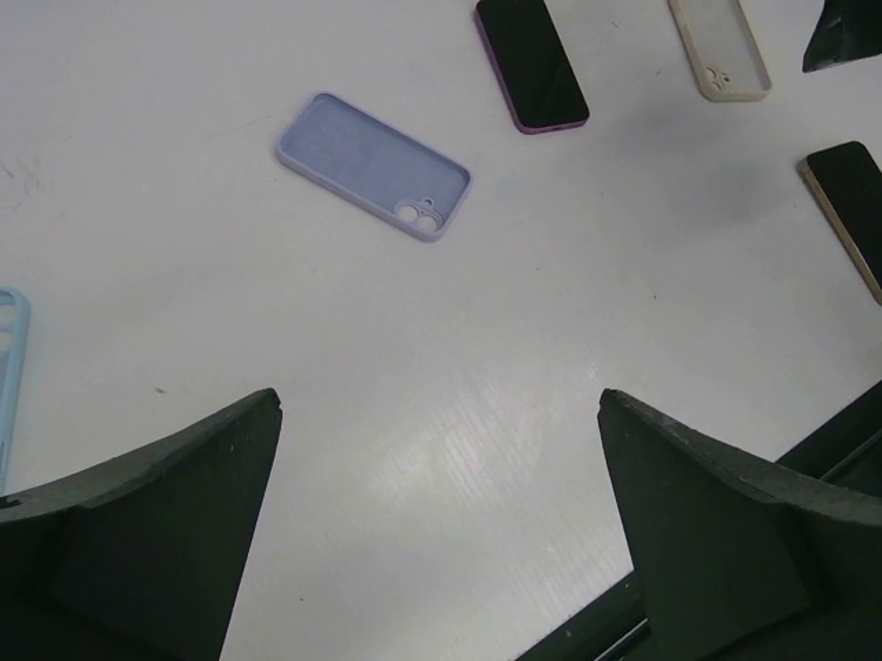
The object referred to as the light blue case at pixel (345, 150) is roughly 5.9 in long.
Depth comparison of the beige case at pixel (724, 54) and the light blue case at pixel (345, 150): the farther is the beige case.
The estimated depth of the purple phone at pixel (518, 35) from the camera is 19.6 in.
